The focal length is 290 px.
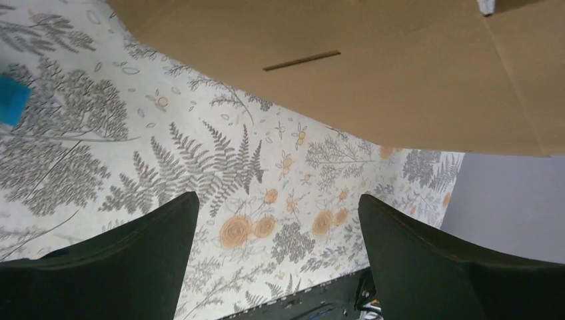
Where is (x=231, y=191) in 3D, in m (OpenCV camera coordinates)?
(-0.055, 0.029, 0.300)

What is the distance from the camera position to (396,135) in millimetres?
336

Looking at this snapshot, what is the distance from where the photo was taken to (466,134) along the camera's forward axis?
259 millimetres

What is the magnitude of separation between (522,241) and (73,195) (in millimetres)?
883

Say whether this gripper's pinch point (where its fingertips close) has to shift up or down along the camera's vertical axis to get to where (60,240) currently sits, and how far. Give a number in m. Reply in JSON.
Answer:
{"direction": "down", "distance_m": 0.040}

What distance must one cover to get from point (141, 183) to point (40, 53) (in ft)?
0.367

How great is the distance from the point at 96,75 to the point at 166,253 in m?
0.159

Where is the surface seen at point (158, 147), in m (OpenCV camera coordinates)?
(-0.106, -0.013, 0.241)

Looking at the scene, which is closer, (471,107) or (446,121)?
(471,107)

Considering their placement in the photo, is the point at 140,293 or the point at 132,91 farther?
the point at 132,91

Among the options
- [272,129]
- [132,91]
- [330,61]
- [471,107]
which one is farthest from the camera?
[272,129]

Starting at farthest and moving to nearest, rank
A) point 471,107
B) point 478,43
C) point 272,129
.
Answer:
point 272,129 → point 471,107 → point 478,43

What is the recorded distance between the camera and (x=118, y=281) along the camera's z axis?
0.254 feet

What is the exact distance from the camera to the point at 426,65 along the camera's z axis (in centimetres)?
14.1

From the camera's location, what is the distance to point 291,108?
304 millimetres

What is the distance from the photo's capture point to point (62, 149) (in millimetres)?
200

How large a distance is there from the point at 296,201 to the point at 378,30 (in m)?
0.270

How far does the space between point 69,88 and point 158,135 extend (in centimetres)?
6.7

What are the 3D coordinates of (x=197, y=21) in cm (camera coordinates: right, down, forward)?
(-4.6, -7.6, 15.2)

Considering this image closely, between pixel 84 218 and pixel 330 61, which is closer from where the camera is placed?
pixel 330 61

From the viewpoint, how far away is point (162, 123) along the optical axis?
0.238 meters

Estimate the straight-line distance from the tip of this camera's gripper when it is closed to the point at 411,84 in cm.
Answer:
10.4

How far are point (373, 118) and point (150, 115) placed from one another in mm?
199

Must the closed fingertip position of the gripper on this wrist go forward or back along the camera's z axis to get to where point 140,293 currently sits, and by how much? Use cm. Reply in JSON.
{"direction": "back", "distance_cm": 6.0}

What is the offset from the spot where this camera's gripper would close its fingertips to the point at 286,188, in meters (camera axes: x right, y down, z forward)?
(0.006, 0.012, 0.200)

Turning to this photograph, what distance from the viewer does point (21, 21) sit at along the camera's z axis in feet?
0.561

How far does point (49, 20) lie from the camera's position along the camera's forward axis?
0.178 meters
